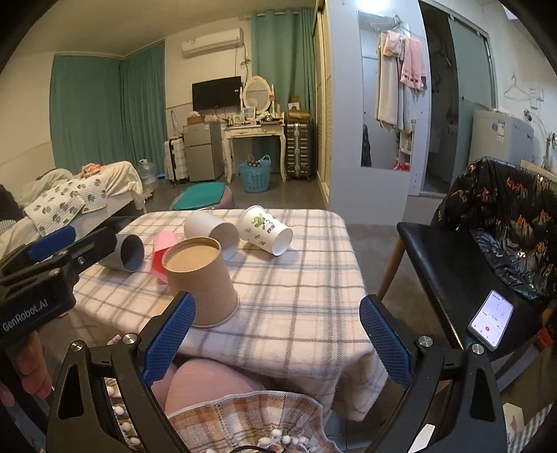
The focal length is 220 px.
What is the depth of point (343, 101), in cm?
112.9
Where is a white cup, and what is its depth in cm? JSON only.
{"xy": [260, 228], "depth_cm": 36.1}
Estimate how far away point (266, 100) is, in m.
2.411
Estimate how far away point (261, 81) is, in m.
2.278
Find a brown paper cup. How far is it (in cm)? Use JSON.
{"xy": [194, 265], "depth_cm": 22.4}
